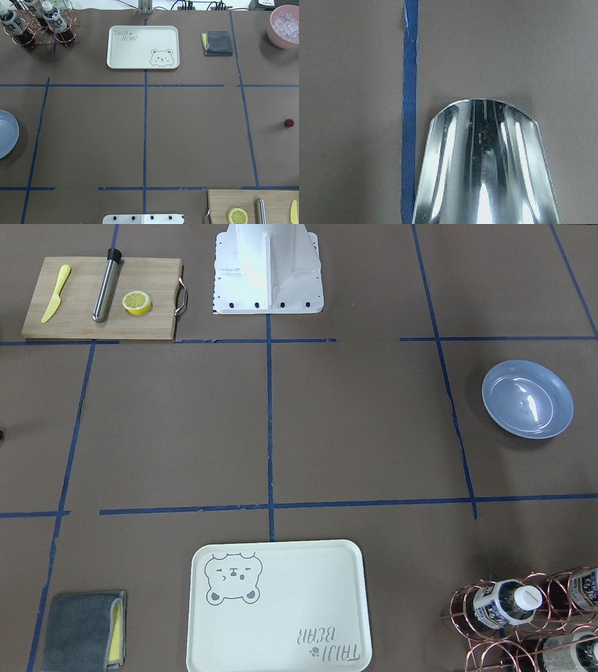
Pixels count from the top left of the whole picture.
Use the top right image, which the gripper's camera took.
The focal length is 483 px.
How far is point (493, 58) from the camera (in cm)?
33.9
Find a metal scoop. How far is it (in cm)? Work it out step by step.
Pixel: (486, 214)
Edges: (414, 212), (557, 212)
Span in pixels = 557 − 414 = 143 px
Actual span ≈ 9.4 cm
Depth = focal length × actual span / span in pixels = 483 × 9.4 / 143 = 31.7 cm
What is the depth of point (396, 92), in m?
0.346
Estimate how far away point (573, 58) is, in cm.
33.3
